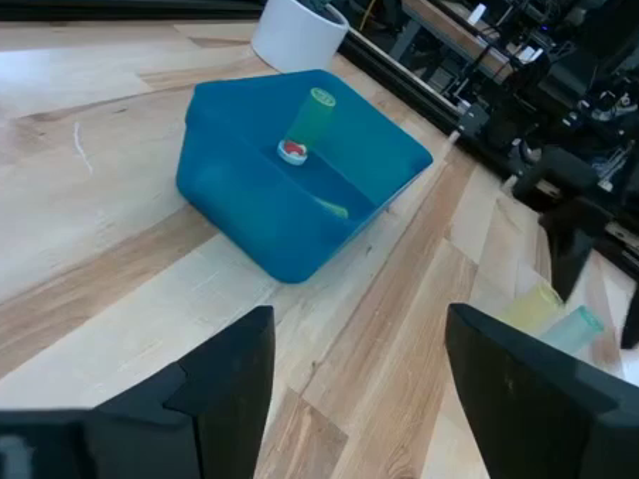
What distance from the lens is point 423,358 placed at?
30.6cm

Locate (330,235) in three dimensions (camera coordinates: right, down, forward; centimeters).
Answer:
(0.6, -0.2, 25.7)

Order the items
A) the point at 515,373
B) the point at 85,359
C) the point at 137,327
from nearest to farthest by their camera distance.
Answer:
1. the point at 515,373
2. the point at 85,359
3. the point at 137,327

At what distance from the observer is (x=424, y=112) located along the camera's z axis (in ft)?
2.335

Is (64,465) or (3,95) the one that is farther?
(3,95)

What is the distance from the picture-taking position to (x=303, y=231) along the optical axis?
0.859 feet

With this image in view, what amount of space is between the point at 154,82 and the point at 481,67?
1.748m

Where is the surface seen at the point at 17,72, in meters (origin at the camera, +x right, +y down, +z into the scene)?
(-0.197, -0.109, 0.299)

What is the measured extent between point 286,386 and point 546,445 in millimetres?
183

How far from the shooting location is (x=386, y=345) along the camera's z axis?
296mm

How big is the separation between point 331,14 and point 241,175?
370 millimetres

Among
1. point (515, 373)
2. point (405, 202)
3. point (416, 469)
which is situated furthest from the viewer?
point (405, 202)

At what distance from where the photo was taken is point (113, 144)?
29.9cm

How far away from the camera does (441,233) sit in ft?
1.484

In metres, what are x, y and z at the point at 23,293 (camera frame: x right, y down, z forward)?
(-0.130, 0.024, 0.200)

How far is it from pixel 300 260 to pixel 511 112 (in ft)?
1.705

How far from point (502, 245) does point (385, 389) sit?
30.5 cm

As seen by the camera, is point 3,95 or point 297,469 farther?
point 3,95

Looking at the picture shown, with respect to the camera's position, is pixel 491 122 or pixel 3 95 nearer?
pixel 3 95

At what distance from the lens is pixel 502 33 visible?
200.1 centimetres

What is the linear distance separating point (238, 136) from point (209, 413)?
8.31 inches

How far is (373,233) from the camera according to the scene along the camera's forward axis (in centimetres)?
38.6

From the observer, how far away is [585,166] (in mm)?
340
